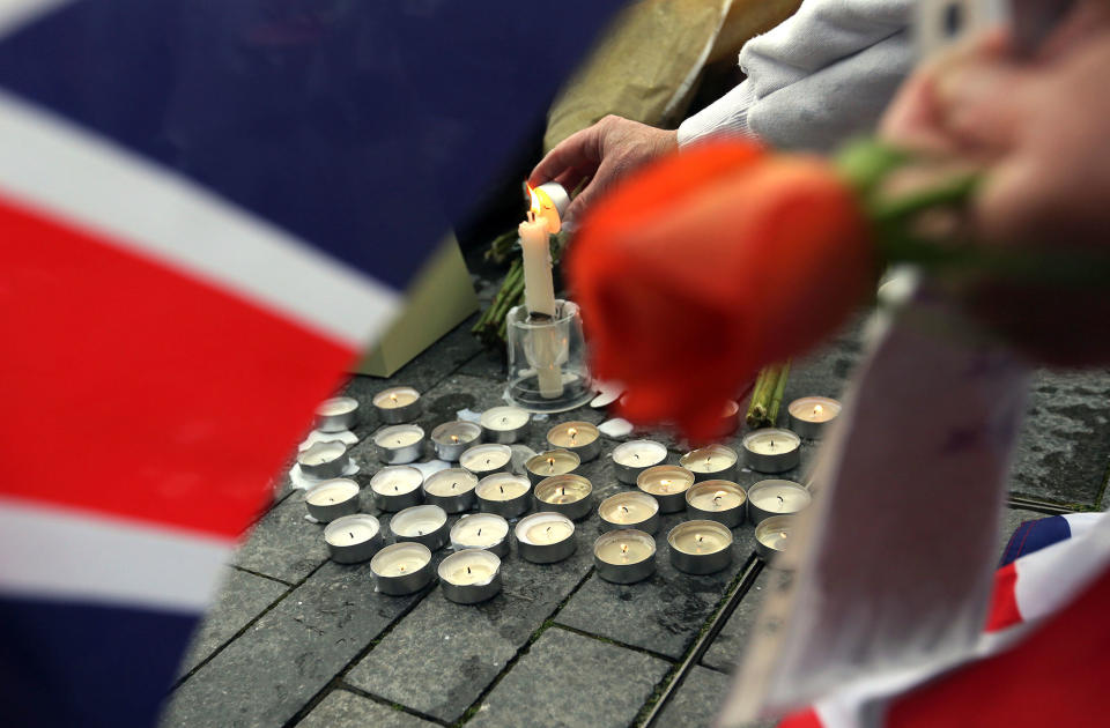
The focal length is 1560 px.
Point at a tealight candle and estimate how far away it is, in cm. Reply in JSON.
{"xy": [471, 576], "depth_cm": 89.6}
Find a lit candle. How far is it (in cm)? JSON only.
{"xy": [700, 547], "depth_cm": 90.7}
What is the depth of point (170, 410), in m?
0.452
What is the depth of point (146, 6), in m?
0.446
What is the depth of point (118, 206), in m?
0.442
